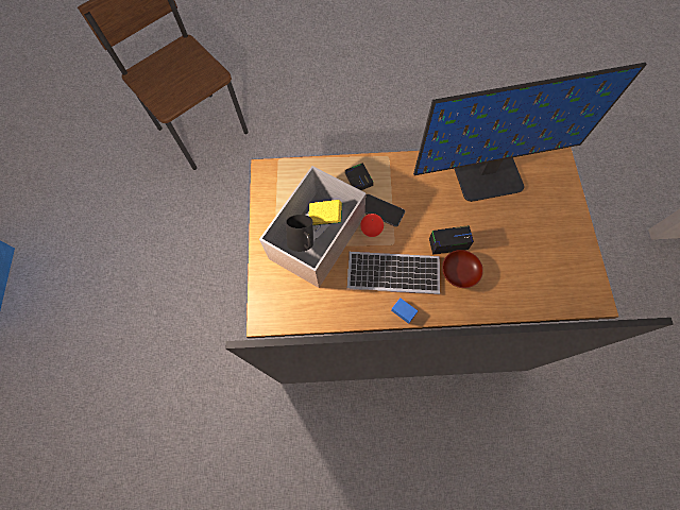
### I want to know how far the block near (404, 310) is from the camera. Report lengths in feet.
around 4.6 feet

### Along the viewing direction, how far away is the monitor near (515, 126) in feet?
around 4.3 feet

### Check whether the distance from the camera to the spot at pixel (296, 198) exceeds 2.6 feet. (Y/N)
Y

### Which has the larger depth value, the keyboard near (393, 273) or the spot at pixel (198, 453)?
the spot at pixel (198, 453)

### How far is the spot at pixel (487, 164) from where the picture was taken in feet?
around 5.0 feet

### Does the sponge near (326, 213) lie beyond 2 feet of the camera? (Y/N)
Y

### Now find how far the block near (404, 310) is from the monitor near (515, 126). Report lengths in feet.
around 2.1 feet

